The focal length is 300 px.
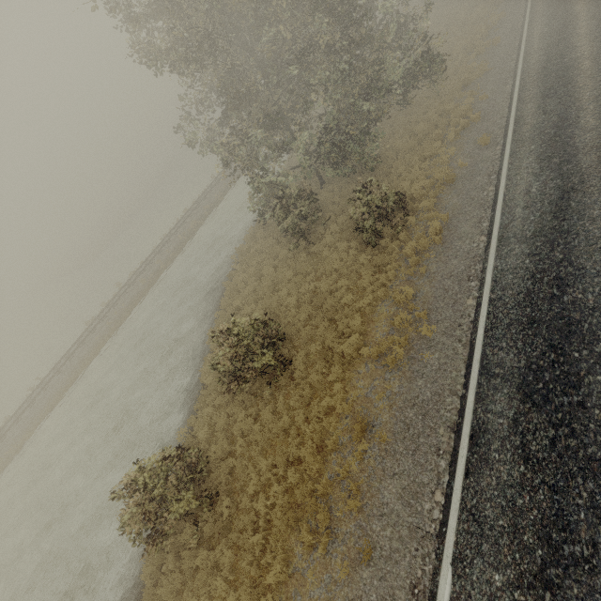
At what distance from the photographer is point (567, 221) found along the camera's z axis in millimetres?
9664

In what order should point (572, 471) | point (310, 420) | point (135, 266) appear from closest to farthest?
1. point (572, 471)
2. point (310, 420)
3. point (135, 266)

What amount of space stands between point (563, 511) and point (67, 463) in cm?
2368

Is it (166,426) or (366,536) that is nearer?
(366,536)

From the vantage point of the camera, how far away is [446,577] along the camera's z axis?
6.35 metres

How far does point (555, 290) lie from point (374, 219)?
7.52 meters

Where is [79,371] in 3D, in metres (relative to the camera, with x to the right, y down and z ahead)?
(-18.49, 5.93, 25.12)

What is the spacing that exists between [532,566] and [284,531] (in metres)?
6.15

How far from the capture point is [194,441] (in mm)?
13000

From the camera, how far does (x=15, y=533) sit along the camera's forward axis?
1670cm

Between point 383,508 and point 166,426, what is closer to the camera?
point 383,508

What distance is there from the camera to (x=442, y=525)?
695 cm

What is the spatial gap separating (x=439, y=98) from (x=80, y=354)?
3433 centimetres

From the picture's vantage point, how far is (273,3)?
12.9m

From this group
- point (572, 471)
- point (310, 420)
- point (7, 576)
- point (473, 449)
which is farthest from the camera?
point (7, 576)

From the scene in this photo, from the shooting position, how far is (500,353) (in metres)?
8.39

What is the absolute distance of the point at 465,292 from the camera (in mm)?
10359

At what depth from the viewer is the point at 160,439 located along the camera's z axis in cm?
1477

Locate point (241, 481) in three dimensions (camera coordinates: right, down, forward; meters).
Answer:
(-2.03, 6.26, 10.41)

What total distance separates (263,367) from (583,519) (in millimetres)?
10206

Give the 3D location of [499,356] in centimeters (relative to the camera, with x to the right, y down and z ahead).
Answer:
(554, 156, 838)

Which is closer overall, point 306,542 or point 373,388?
point 306,542
